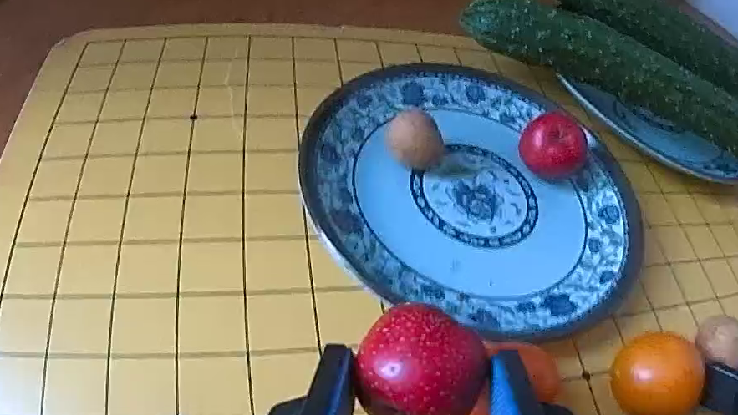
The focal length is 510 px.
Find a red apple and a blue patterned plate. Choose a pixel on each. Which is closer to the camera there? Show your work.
Red apple: at (421, 369), depth ≈ 10.7 cm
Blue patterned plate: at (514, 252), depth ≈ 20.1 cm
Comparison: 10.7 < 20.1
Answer: red apple
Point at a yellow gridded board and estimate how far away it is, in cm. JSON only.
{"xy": [147, 291], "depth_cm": 15.8}
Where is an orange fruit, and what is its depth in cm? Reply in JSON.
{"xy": [658, 373], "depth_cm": 15.3}
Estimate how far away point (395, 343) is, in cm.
11.1
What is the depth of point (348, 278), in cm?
18.1
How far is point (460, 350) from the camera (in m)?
0.112
